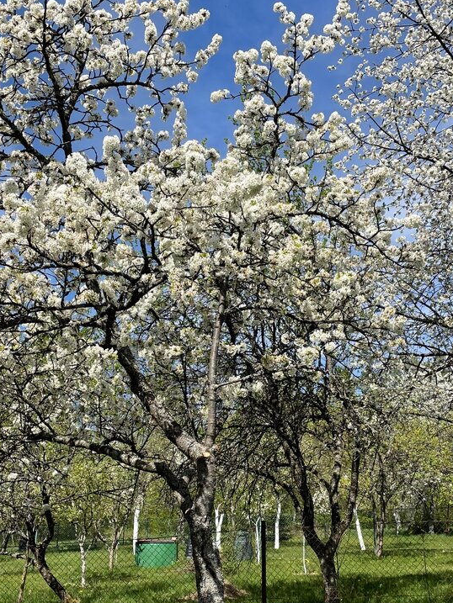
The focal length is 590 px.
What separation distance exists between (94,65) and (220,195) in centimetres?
262

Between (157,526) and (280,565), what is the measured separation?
834 inches

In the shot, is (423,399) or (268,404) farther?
(423,399)

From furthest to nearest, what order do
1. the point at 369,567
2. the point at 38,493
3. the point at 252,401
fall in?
the point at 369,567 → the point at 38,493 → the point at 252,401

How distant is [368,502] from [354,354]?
20.8 m

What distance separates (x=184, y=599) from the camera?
12.5m

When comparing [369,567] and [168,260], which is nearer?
[168,260]

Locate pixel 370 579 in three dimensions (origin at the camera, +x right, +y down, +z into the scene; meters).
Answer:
(3.88, 7.51, 15.32)

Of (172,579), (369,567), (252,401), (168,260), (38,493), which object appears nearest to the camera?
(168,260)

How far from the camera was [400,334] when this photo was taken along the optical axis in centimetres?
919

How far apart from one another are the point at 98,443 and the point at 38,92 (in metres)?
4.29

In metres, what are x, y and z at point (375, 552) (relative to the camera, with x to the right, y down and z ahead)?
(6.63, 11.13, 25.25)

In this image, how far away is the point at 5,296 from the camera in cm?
544

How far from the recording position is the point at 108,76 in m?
7.05

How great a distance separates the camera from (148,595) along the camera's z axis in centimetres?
1301

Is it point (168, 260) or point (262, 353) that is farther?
point (262, 353)

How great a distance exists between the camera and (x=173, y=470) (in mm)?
6246

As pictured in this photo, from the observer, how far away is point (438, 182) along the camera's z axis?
11292 mm

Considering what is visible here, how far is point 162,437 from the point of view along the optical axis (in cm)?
938

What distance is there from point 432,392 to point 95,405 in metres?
7.11

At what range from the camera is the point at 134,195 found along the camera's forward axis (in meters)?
5.76

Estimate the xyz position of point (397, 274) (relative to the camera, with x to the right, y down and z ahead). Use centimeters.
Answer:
(301, -45, 1044)

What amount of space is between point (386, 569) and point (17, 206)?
57.5 feet
